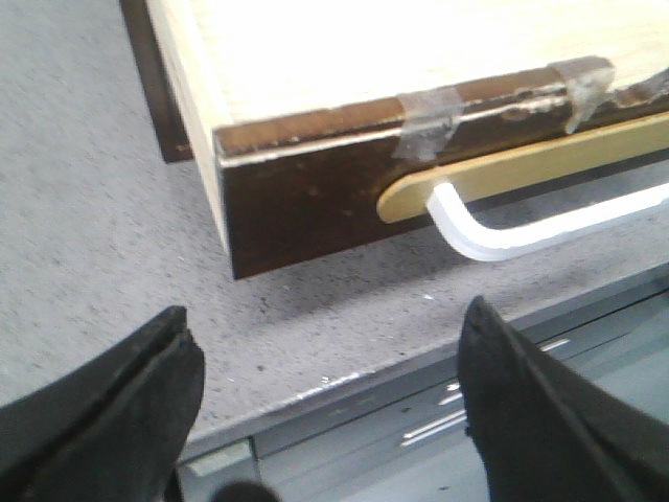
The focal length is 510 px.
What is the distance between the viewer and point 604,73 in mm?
171

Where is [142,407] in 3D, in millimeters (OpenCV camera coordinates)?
(-32, 30, 85)

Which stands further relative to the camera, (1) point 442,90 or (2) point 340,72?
(2) point 340,72

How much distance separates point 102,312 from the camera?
0.980 ft

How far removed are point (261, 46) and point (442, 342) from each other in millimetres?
197

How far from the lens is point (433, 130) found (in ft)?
0.510

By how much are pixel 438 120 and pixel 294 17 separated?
152 millimetres

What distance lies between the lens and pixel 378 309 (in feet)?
1.040

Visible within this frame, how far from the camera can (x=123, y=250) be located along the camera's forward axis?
0.321 metres

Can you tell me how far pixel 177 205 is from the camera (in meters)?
0.343

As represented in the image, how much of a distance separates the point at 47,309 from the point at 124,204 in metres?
0.080

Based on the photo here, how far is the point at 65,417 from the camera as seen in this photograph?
0.069 meters

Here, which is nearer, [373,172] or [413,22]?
[373,172]

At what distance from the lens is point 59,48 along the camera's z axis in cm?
41.5

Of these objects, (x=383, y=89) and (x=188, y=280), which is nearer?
(x=383, y=89)

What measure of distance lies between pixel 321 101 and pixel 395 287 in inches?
5.32

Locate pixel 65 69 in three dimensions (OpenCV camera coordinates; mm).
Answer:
(-211, -123, 404)

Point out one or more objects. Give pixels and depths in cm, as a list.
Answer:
- drawer (315,178): 15.6 cm
- white bar handle (544,224): 18.0 cm
